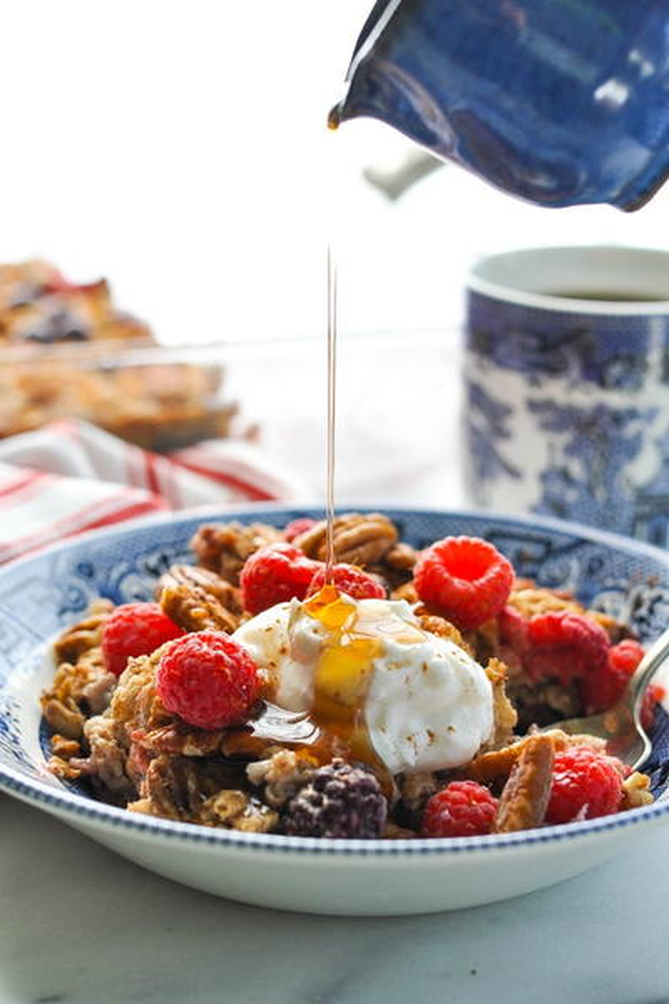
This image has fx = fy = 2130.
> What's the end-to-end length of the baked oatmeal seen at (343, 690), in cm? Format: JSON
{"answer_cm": 14.0}
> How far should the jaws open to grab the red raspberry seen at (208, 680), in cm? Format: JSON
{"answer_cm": 2.1}
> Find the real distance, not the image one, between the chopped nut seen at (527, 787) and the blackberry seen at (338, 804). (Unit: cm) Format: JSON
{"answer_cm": 4.4}
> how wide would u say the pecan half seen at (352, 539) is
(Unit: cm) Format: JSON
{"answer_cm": 1.4}
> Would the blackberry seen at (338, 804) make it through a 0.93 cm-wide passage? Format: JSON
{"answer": false}
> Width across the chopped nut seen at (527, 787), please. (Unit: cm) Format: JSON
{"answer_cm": 0.9}
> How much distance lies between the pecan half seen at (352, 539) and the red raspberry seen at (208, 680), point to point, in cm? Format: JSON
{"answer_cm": 9.6}
